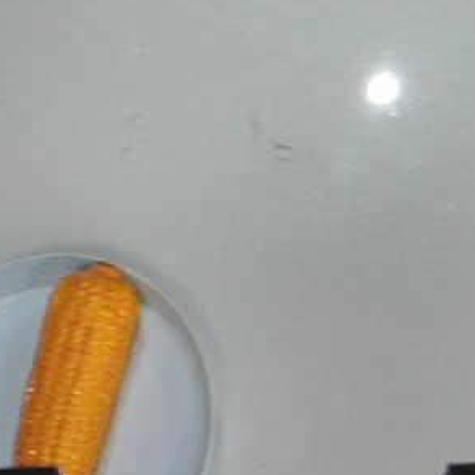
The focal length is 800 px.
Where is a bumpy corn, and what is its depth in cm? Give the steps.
Location: (89, 320)
Edges: (30, 371), (117, 393)
Apparent size = √((117 − 30)² + (393 − 371)²) = 90 px
Actual size ≈ 4.4 cm
Distance from the camera = focal length × actual size ÷ apparent size = 800 × 4.4 ÷ 90 = 39.1 cm
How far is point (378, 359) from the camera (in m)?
0.410
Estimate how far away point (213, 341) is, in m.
0.428
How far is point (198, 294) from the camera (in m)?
0.435
